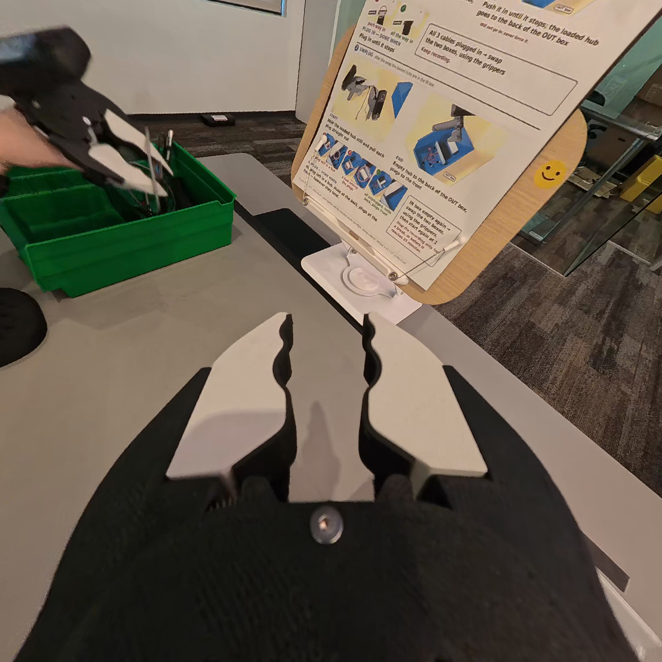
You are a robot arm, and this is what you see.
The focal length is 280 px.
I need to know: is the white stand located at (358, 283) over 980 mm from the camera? no
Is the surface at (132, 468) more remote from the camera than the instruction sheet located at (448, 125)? no
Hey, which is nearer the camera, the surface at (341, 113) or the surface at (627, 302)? surface at (341, 113)
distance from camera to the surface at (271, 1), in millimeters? 2395
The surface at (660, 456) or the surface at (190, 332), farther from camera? surface at (660, 456)
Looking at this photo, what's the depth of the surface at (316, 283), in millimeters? 538
